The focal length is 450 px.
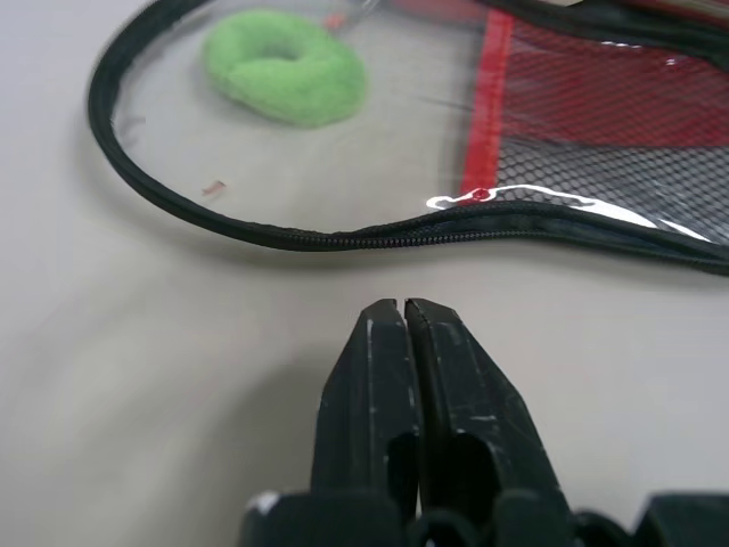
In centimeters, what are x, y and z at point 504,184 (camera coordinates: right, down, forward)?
(4.5, -2.9, 14.0)

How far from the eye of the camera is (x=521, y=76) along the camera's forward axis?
0.164 meters

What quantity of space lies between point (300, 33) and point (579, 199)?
0.116 m

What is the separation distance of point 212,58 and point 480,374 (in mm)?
146

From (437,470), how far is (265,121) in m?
0.132

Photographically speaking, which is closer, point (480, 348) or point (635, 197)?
point (480, 348)

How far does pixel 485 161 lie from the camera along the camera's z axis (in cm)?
14.4

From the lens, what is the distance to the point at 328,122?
157 mm

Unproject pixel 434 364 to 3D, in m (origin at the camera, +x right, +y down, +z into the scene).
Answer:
(0.011, 0.014, 0.069)

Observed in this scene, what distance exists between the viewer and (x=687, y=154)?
152mm

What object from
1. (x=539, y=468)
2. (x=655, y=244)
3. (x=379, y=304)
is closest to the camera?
(x=539, y=468)

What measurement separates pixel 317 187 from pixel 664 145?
0.402ft

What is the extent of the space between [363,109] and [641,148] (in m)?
0.099

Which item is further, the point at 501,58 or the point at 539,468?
the point at 501,58

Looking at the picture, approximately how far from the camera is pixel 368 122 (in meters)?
0.158

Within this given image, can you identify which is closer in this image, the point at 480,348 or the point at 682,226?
the point at 480,348

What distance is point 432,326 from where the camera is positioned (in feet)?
0.252

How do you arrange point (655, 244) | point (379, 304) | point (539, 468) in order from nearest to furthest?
point (539, 468) → point (379, 304) → point (655, 244)

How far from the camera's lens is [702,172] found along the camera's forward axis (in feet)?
0.482

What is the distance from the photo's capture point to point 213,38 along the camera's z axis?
0.158 meters

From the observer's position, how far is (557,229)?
0.131m

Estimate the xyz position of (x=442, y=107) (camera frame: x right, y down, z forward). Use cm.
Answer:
(3.0, -6.3, 16.5)

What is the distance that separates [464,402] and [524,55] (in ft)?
0.512
